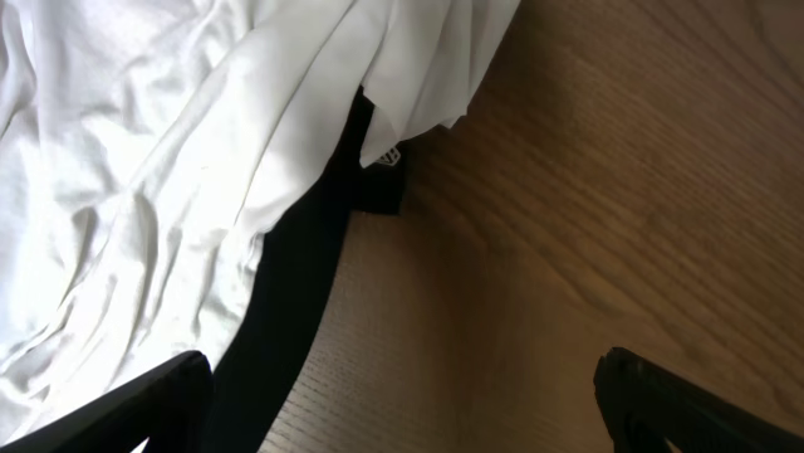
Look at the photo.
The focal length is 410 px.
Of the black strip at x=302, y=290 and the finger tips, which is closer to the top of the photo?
The black strip at x=302, y=290 is nearer the top of the photo than the finger tips.
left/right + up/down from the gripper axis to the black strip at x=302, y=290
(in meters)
The gripper should go 0.06 m left and 0.06 m down.
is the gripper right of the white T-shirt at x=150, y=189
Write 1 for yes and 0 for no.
1
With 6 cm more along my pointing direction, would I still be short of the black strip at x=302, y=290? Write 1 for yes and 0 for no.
1
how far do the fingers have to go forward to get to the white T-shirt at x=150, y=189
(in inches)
5 in along the approach axis.
